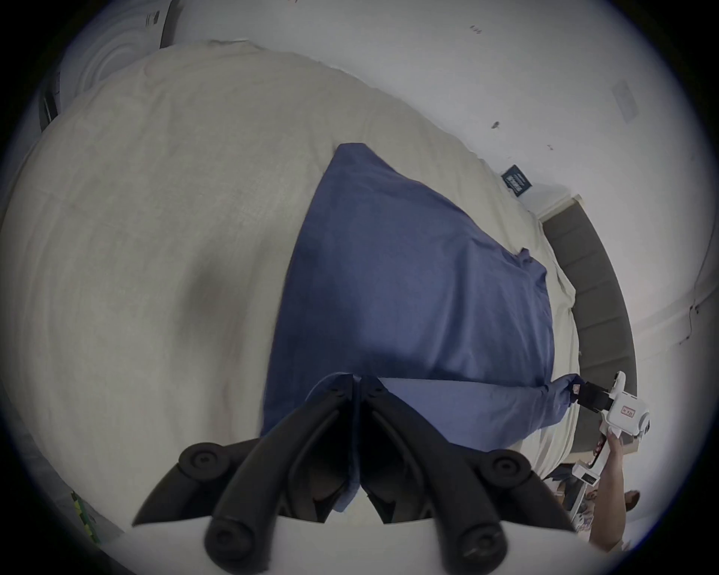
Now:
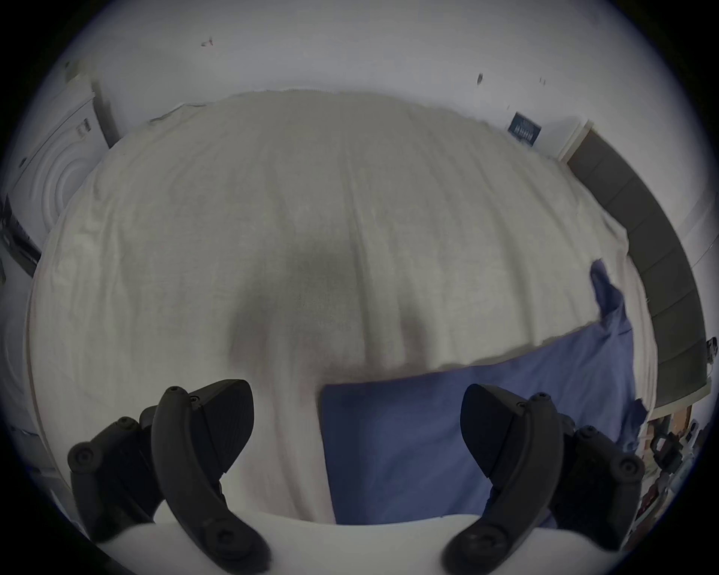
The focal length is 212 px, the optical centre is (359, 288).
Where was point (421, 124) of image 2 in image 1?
[429, 139]
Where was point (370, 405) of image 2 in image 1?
[337, 264]
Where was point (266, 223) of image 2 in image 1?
[301, 142]
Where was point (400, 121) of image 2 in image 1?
[414, 130]
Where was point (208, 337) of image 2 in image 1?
[234, 184]
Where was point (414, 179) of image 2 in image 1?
[407, 166]
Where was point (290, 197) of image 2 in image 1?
[321, 136]
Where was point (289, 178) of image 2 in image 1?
[324, 126]
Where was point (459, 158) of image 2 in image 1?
[446, 171]
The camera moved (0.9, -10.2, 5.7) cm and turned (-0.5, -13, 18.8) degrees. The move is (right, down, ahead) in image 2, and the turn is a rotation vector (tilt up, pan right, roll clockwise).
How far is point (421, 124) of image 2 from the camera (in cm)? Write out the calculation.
In image 1: (429, 139)
Lens distortion: too large to triangulate
Depth by eye: about 36.5 cm
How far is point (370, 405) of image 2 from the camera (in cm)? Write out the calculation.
In image 1: (337, 264)
Lens distortion: too large to triangulate
Depth by eye: about 13.0 cm
